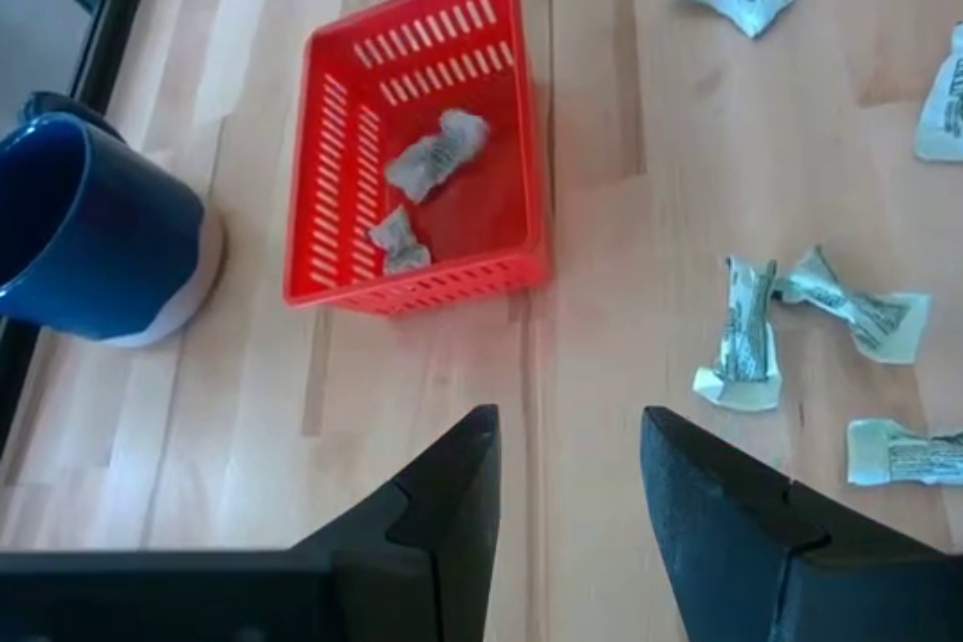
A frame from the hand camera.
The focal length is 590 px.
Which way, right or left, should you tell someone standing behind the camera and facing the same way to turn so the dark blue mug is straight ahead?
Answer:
Left.
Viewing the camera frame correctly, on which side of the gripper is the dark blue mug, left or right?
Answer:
Left.
